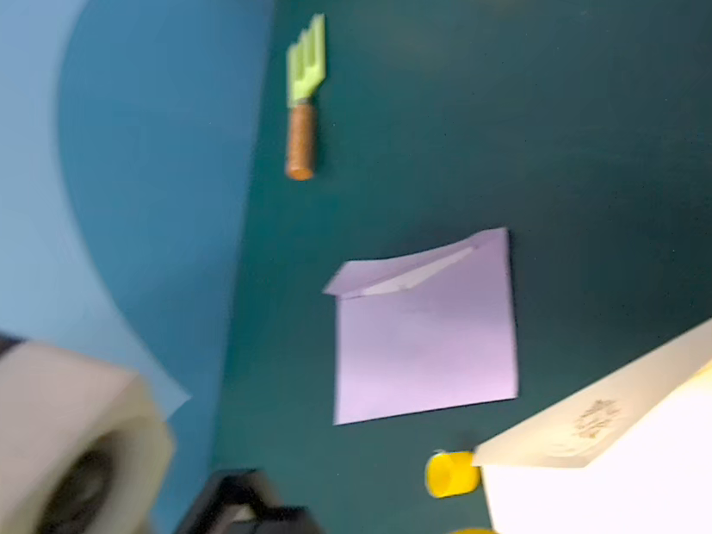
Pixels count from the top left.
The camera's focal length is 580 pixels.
What's the depth of the spot at (x=264, y=152) in this frame?
[A] 76.6 cm
[B] 144.9 cm
[C] 273.9 cm
[A]
I want to know how far the spot at (x=162, y=83) is from the spot at (x=371, y=80).
[A] 7.8 cm
[B] 29.5 cm
[C] 15.2 cm
[D] 4.0 cm
[B]
Distance of the spot at (x=244, y=244) from camera < 100 cm?
[A] Yes
[B] No
[A]
